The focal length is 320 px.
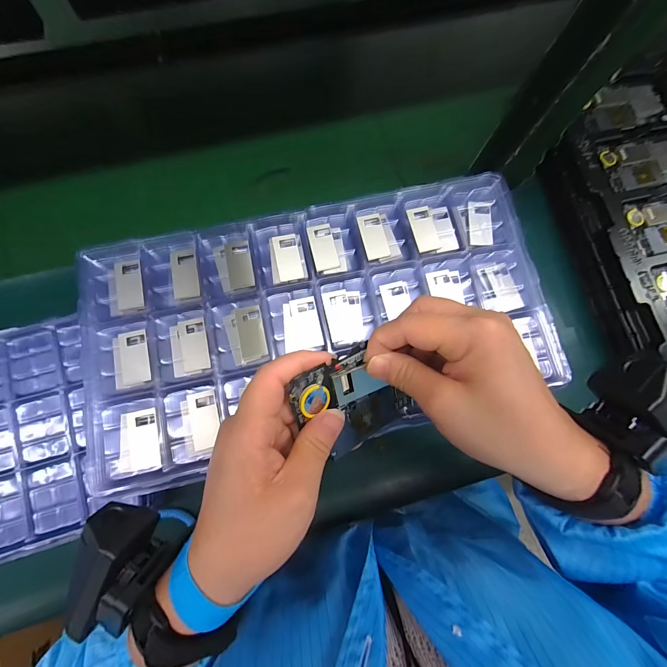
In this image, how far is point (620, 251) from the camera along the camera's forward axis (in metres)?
0.368

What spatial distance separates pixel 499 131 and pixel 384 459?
379mm

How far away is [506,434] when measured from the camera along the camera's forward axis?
0.508ft

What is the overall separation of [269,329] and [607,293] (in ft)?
1.308

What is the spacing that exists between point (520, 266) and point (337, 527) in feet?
0.949

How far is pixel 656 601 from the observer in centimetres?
19.0

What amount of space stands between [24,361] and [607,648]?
0.482m

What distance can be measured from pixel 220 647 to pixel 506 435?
7.49 inches

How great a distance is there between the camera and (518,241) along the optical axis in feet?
0.967

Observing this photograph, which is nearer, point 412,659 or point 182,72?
point 412,659

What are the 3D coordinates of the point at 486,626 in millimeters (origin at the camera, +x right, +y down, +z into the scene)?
(79, 151, 168)

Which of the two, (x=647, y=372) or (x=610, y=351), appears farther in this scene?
(x=610, y=351)

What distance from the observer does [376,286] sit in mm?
287

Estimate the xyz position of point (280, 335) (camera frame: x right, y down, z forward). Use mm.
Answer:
(-44, 1, 274)

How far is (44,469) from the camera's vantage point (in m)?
0.305

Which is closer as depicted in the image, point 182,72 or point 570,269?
point 570,269

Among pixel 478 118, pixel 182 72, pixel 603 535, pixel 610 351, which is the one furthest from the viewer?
pixel 182 72

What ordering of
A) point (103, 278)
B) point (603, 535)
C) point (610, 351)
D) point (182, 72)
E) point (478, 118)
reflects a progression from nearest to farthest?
point (603, 535), point (103, 278), point (610, 351), point (478, 118), point (182, 72)

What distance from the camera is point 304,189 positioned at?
422mm

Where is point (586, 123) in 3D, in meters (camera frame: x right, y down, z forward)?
(0.315, -0.262, 0.405)

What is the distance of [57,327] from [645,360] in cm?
46.4

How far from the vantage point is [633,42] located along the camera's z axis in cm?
24.7

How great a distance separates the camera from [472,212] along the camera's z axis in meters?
0.306
